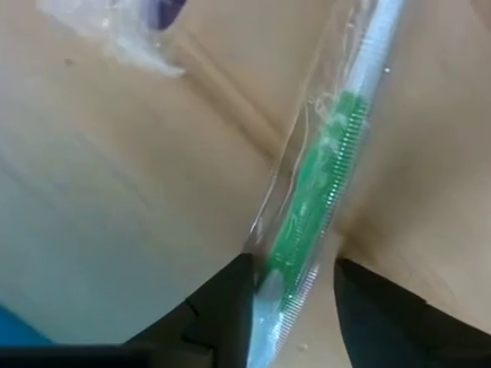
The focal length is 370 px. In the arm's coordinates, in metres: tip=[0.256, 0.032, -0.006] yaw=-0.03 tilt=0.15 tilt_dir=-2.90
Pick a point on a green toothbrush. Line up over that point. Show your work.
Green toothbrush: pixel (324, 173)
Spot straight below the gripper: (295, 270)
Offset right in the image ≈ 0.006 m
Offset up in the image ≈ 0.033 m
Image right, in the arm's axes = (cos(yaw), sin(yaw)) = (cos(-0.03), sin(-0.03)) = (1.000, -0.030)
Image up, in the arm's axes = (-sin(yaw), cos(yaw)) = (0.030, 1.000)
Move = offset right × image right + offset up × image up = 0.006 × (1.000, -0.030) + 0.033 × (0.030, 1.000) = (0.007, 0.033) m
New position = tip + move = (0.256, 0.032) + (0.007, 0.033) = (0.263, 0.065) m
Length of the move = √(0.007² + 0.033²) = 0.034 m
Lined up to begin with (within 0.02 m)? 0.034 ≥ 0.02, so no
